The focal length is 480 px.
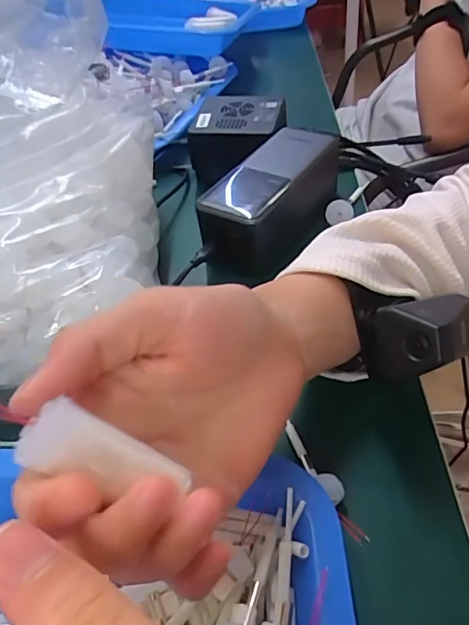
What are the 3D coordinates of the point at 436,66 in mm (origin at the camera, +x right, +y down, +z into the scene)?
(277, -335, 665)

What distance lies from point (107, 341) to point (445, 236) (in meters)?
0.206

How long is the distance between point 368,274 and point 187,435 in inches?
4.56

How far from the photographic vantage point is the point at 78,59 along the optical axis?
30.7 centimetres

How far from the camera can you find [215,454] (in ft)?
0.578

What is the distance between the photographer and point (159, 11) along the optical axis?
686 mm

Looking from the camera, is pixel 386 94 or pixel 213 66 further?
pixel 386 94

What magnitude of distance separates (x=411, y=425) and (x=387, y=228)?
10.5 centimetres

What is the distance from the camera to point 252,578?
189mm

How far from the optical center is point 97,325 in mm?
155

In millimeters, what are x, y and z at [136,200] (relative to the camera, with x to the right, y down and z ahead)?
(-66, -74, 330)

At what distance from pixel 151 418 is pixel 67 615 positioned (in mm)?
75

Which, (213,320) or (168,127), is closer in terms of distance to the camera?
(213,320)

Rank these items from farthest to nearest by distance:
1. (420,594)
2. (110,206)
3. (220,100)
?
(220,100) → (110,206) → (420,594)

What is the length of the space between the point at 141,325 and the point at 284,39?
676 millimetres

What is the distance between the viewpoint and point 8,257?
26.7 cm

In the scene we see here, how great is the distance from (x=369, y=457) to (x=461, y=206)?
160 mm

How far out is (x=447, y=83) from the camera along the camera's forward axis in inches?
26.31

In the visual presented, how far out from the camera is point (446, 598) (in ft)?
0.648

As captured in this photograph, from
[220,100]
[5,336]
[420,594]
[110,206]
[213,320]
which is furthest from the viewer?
[220,100]

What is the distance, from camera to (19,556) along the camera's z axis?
0.102 metres

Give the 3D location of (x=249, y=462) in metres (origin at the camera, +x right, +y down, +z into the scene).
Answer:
(0.006, 0.058, 0.182)

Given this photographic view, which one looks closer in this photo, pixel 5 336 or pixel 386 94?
pixel 5 336
